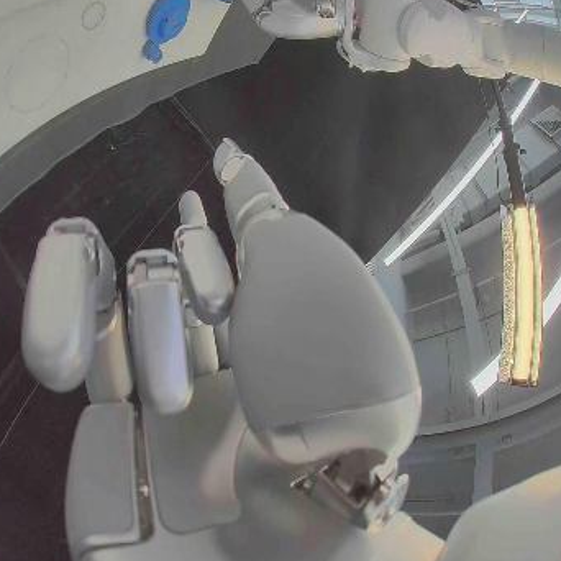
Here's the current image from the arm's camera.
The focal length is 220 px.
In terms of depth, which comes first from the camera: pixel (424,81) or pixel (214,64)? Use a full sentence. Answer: Checking pixel (424,81) against pixel (214,64), the one with less depth is pixel (214,64).
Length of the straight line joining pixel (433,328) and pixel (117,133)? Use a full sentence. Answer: The vector from pixel (433,328) to pixel (117,133) has a length of 3.464 metres.
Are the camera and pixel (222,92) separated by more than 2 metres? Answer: no
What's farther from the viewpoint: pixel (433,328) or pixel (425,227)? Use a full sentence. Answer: Of pixel (433,328) and pixel (425,227), the camera is farther from pixel (433,328).
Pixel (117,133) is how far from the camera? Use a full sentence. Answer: The z-distance from the camera to pixel (117,133) is 0.612 metres.
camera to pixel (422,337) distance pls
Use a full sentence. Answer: The distance between the lens and pixel (422,337) is 2.673 metres.
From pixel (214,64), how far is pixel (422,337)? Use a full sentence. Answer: Measured point to point, pixel (214,64) and pixel (422,337) are 3.253 metres apart.
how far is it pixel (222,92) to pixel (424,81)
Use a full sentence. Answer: The distance from pixel (222,92) to pixel (424,81) is 0.968 metres.
